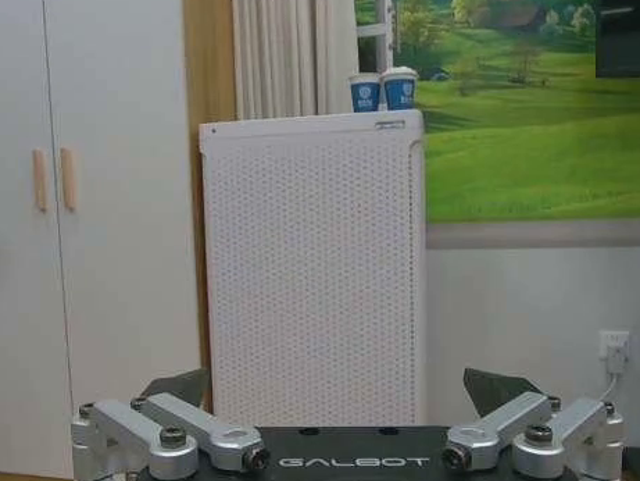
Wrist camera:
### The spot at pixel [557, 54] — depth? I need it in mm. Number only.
1656

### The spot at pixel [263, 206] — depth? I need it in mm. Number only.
1379

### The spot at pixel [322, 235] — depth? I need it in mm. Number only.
1351

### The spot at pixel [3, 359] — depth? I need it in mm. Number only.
1561

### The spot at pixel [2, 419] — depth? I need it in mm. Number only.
1578

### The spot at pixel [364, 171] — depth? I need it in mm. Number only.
1318

